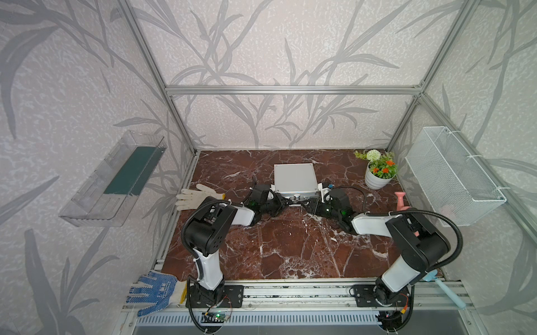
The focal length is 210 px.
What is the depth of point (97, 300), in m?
0.640
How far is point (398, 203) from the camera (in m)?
0.908
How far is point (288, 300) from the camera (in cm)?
74.5
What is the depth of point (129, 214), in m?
0.609
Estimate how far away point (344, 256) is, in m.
0.847
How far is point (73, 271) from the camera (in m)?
0.568
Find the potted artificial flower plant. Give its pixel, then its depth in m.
(381, 169), 0.946 m
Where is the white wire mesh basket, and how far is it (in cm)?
(465, 198), 61.9 cm
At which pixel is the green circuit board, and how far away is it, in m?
(221, 316), 0.712 m
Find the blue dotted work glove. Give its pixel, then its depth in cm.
(159, 289), 76.5 cm
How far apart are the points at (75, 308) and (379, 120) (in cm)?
139.6
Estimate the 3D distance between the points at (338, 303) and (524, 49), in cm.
96.6
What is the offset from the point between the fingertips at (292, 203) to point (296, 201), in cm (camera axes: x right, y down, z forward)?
2.0, -0.4, 3.2
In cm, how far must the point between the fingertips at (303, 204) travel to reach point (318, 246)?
18.6
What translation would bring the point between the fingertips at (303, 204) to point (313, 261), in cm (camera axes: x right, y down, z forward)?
3.0, 21.8, -8.8
